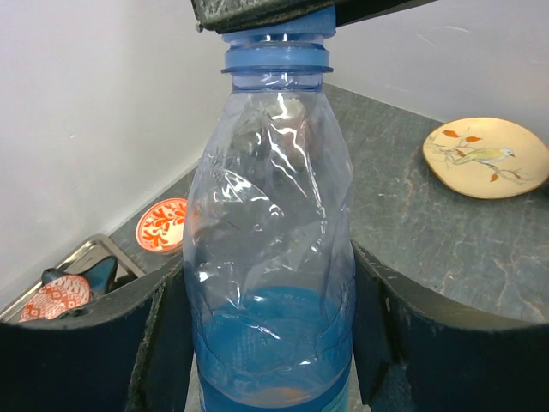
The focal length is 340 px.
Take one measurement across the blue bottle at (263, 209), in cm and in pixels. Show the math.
Actual size ≈ 5.0 cm
Edge pixels: (187, 209), (348, 209)
Size in the image = 348 - 187 = 161 px
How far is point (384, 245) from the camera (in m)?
0.551
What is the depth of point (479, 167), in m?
0.597
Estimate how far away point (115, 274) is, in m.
0.595
